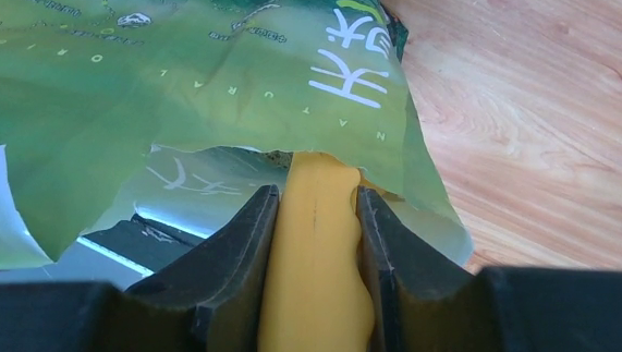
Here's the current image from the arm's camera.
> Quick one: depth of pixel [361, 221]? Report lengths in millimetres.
Somewhere near 117mm.
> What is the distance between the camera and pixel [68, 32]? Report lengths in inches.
Approximately 7.1in.
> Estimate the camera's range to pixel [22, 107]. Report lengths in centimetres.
About 14.0cm.
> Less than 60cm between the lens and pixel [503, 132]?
yes
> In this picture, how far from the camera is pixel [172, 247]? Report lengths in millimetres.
480mm, roughly.
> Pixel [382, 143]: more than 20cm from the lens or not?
no
